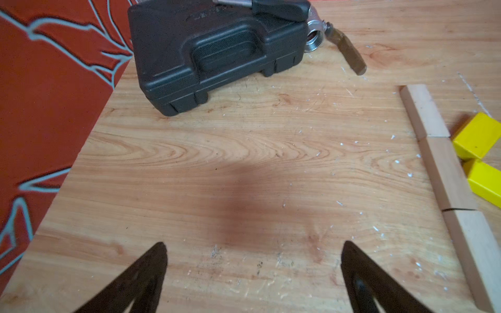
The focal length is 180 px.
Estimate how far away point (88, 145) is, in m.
0.26
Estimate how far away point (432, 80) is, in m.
0.25
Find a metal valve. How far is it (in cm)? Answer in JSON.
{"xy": [316, 38], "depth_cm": 27.9}
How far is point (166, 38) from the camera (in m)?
0.23
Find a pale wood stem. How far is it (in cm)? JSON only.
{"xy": [444, 173], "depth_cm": 18.7}
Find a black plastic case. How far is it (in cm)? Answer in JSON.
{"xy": [214, 54], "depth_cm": 23.7}
